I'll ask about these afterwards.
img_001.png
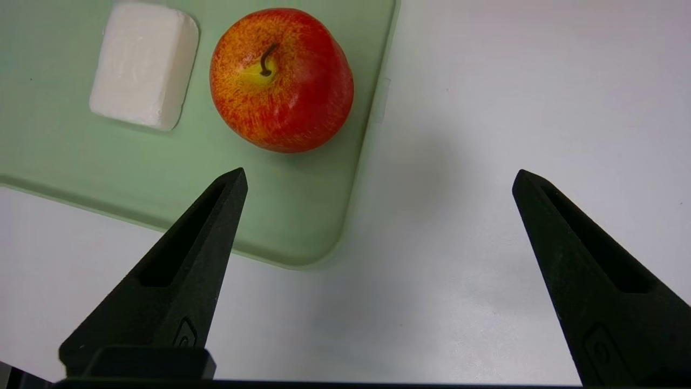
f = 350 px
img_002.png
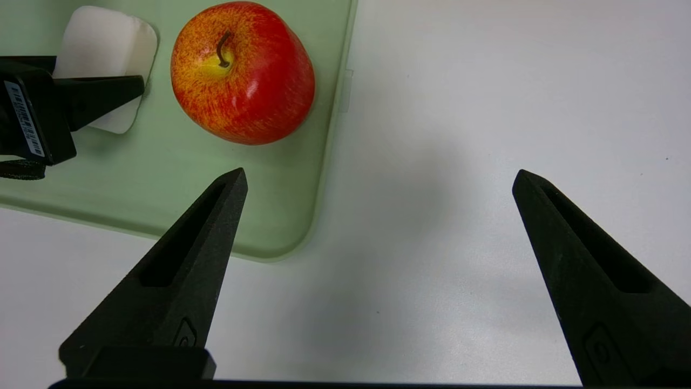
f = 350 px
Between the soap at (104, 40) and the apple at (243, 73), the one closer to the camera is the apple.
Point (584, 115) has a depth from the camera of 216 millimeters.
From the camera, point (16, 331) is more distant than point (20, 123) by 82 millimeters.
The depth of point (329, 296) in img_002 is 233 millimeters.
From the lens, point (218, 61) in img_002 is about 194 millimeters away.
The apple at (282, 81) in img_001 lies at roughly 177 millimeters from the camera.
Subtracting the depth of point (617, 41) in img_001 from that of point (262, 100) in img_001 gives -36 millimeters.
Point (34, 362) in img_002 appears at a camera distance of 268 millimeters.
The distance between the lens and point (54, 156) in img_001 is 286 millimeters.
